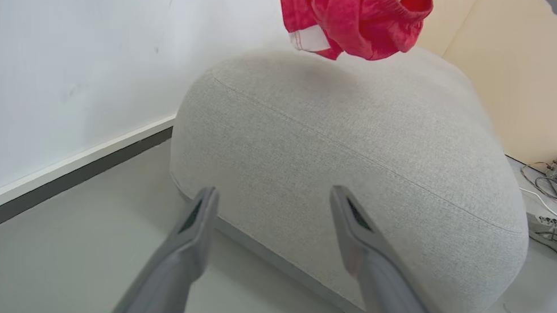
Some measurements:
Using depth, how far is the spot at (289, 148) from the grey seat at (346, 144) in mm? 76 millimetres
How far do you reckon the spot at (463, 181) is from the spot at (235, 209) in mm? 330 millimetres
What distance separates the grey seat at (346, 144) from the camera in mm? 374 millimetres
